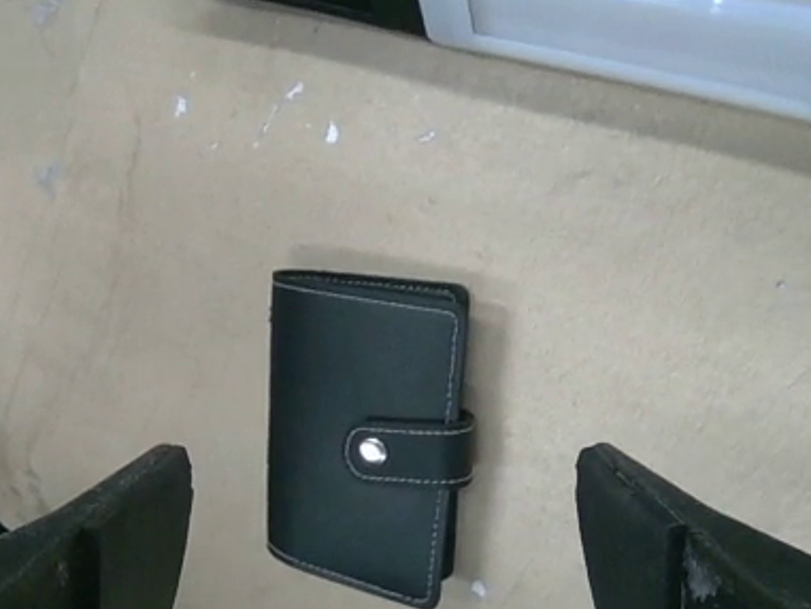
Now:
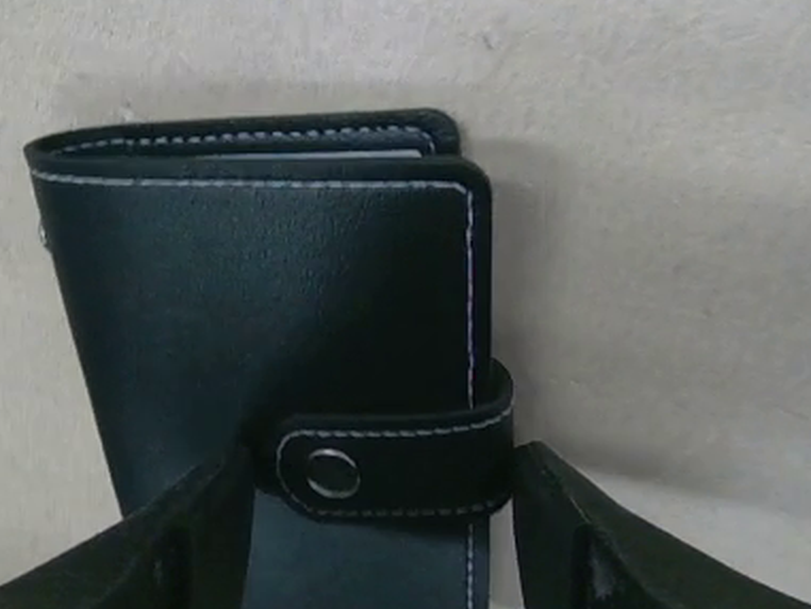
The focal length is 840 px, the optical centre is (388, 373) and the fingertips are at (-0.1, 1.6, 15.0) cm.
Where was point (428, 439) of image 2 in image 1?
[422, 436]
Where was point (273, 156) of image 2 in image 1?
[378, 290]
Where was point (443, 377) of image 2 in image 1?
[436, 407]
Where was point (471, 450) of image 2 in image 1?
[444, 446]
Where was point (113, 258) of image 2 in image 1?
[293, 327]
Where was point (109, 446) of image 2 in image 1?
[272, 426]
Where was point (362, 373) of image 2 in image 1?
[394, 399]
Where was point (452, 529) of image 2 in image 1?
[429, 494]
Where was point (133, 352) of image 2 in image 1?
[290, 373]
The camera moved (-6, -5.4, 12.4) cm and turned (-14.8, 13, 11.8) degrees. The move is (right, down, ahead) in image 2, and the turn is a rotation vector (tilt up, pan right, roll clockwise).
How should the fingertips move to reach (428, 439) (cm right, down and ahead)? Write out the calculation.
In image 1: (422, 436)
Lens distortion: small
With the camera's turn undone = (422, 436) rotated by (14.8, -13, -11.8) degrees = (219, 229)
Shift in y = 229 - 439 = -210 px
Pixels from centre = 229 - 373 = -144 px
Depth = (focal length * move down - pixels from centre * move ahead) / shift = (840 * (-5.4) - (-144) * 12.4) / (-210) = (-4536 - (-1785.6)) / (-210) = -2750.4 / (-210) = 13.1 cm
Right of the camera = (x - centre x) * depth / focal length = (428 - 388) * 13.1 / 840 = 0.6 cm
Down from the camera = (y - centre y) * depth / focal length = (439 - 373) * 13.1 / 840 = 1.0 cm
Offset = (right, down, depth) - fingertips = (0.6, 1.0, 13.1) - (-0.1, 1.6, 15.0) = (0.7, -0.6, -1.9) cm
Is that point where the fingertips would close? maybe
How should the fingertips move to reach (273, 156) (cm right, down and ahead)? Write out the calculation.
In image 1: (378, 290)
Lens distortion: small
With the camera's turn undone = (378, 290) rotated by (14.8, -13, -11.8) degrees = (134, 79)
Shift in x = 134 - 273 = -139 px
Pixels from centre = 134 - 388 = -254 px
Depth = (focal length * move right - pixels from centre * move ahead) / shift = (840 * (-6) - (-254) * 12.4) / (-139) = (-5040 - (-3149.6)) / (-139) = -1890.4 / (-139) = 13.6 cm
Right of the camera = (x - centre x) * depth / focal length = (273 - 388) * 13.6 / 840 = -1.9 cm
Down from the camera = (y - centre y) * depth / focal length = (156 - 373) * 13.6 / 840 = -3.5 cm
Offset = (right, down, depth) - fingertips = (-1.9, -3.5, 13.6) - (-0.1, 1.6, 15.0) = (-1.8, -5.1, -1.4) cm
Is that point where the fingertips would close? no
